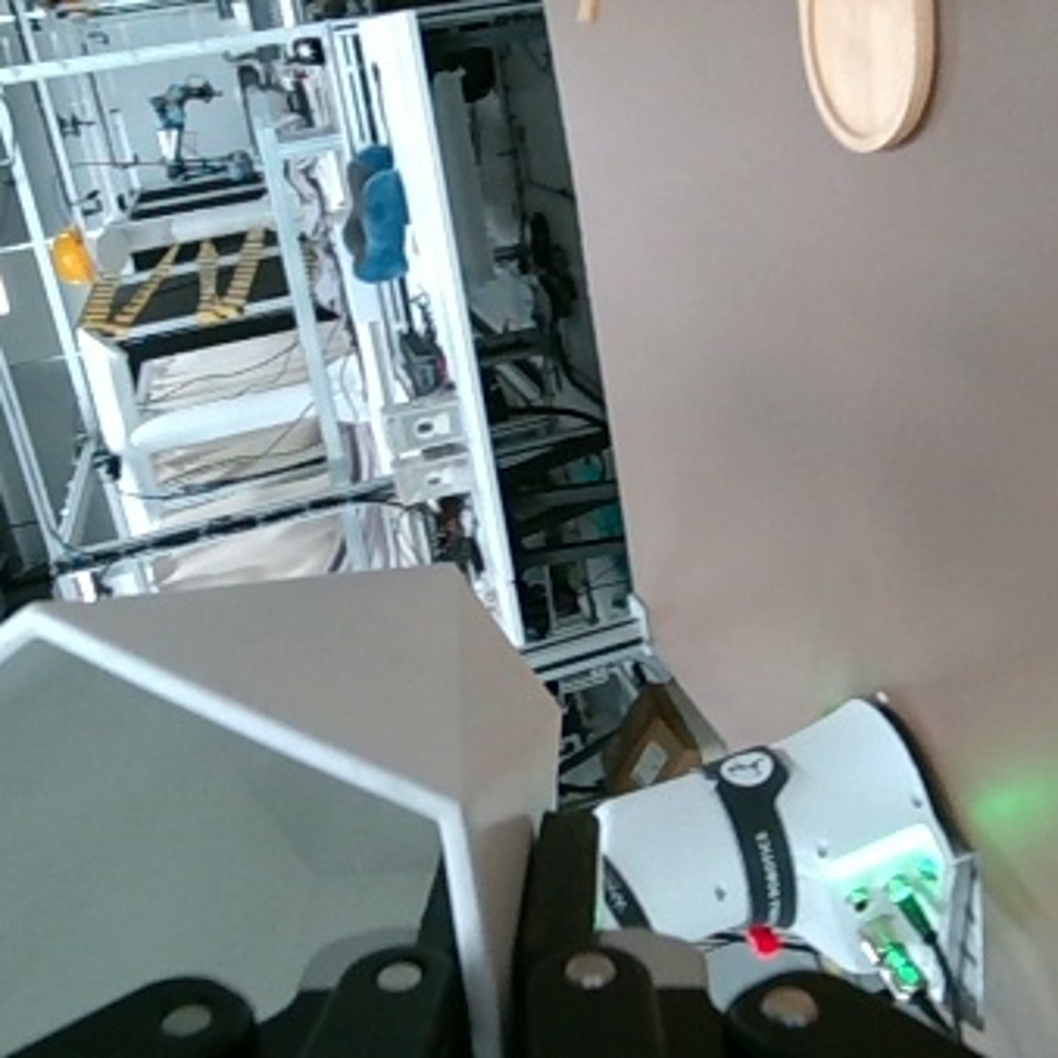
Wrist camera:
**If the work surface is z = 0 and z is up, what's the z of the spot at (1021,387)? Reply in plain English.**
Its height is 0 inches.

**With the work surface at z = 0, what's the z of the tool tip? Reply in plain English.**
The tips are 14 inches up.

